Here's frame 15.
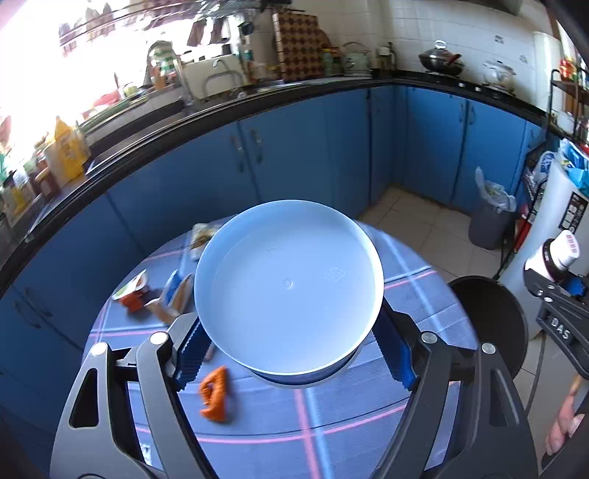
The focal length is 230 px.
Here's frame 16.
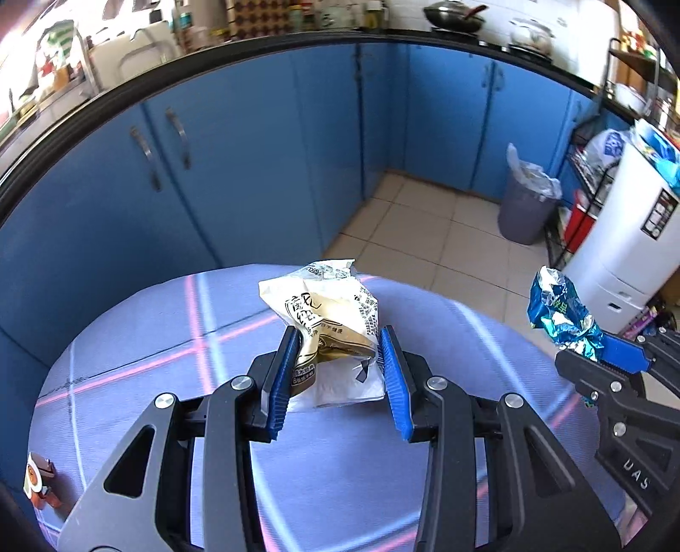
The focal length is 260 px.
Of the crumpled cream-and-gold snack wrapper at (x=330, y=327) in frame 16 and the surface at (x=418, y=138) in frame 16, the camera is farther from the surface at (x=418, y=138) in frame 16.
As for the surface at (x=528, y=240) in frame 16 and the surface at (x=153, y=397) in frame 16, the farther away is the surface at (x=528, y=240) in frame 16.
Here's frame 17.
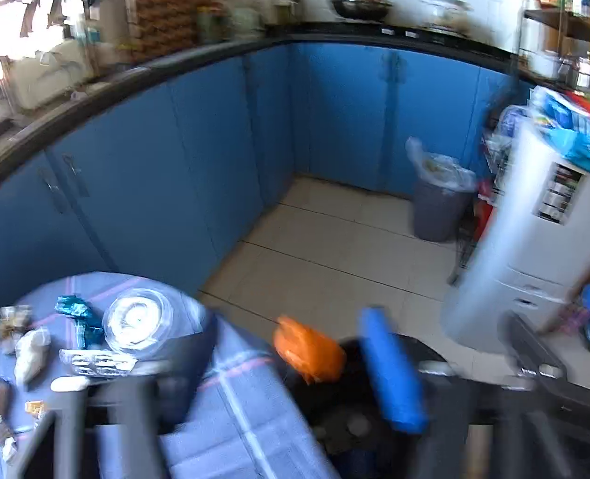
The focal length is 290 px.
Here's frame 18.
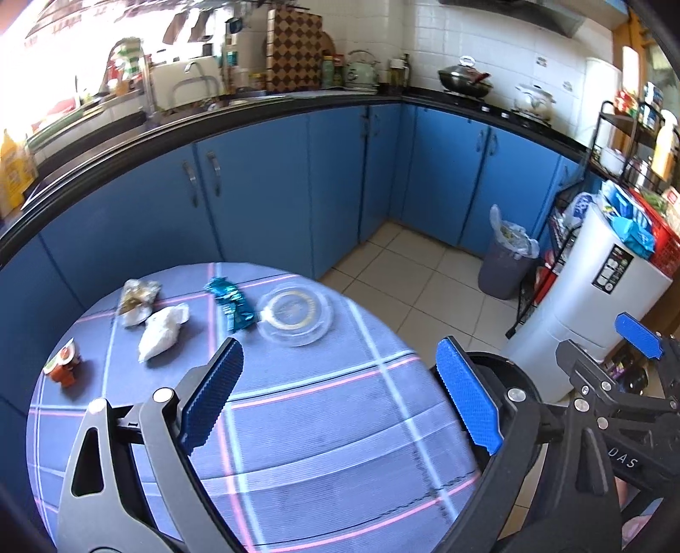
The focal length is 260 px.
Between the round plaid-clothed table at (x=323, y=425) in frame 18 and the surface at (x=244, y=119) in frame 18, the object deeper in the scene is the surface at (x=244, y=119) in frame 18.
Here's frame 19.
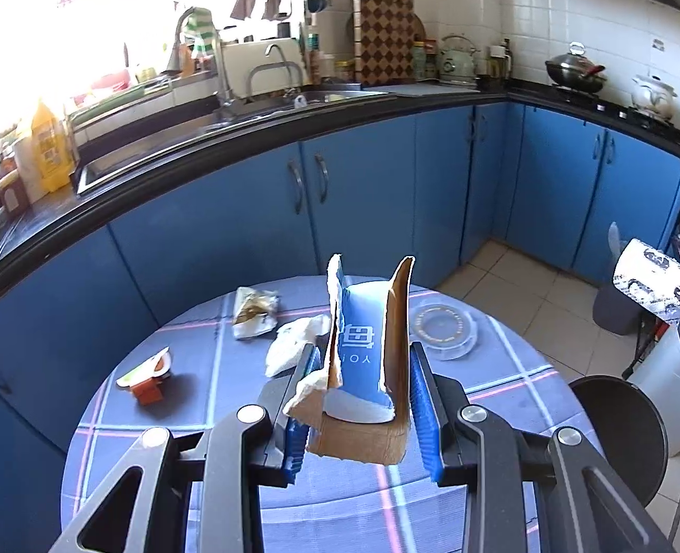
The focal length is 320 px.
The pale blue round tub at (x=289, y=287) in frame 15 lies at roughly 8.2 cm from the camera.
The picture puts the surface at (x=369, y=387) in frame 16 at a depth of 10.9 cm.
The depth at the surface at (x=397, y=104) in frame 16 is 104.4 cm.
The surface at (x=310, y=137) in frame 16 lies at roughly 64.2 cm from the camera.
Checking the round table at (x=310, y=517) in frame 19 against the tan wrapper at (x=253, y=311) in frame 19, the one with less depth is the round table.
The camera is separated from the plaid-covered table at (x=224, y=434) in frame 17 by 19.6 cm.
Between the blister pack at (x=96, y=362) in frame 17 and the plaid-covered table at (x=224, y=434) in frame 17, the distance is 13.8 cm.
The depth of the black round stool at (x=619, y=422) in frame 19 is 31.6 cm.
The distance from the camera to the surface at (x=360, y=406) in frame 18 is 22.5 cm.
